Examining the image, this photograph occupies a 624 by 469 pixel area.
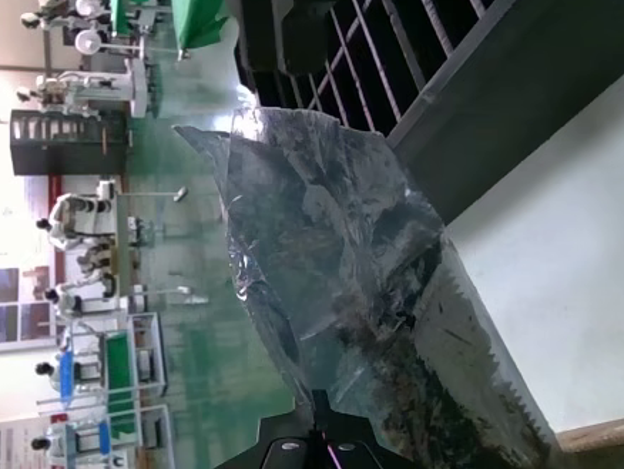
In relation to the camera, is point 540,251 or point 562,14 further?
point 540,251

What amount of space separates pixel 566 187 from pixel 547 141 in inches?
1.74

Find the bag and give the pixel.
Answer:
[365, 280]

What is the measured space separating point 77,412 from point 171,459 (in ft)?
4.258

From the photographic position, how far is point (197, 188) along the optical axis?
4952mm

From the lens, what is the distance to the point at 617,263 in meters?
0.436

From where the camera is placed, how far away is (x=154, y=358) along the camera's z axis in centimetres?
668.5

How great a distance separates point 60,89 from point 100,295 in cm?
256.8

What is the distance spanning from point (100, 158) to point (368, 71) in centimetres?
794.0

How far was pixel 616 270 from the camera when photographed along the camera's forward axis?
43.8 cm

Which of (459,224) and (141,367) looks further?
(141,367)

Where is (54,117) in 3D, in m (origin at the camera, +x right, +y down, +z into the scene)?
(-3.465, -1.572, 7.304)

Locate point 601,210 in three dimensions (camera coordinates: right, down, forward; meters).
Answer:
(0.228, -0.019, 0.446)

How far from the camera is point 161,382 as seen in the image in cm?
651.0

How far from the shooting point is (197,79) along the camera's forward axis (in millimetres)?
4793

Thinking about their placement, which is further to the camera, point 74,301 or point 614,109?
point 74,301

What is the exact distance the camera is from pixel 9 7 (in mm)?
6728

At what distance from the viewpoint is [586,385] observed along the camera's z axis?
466 mm
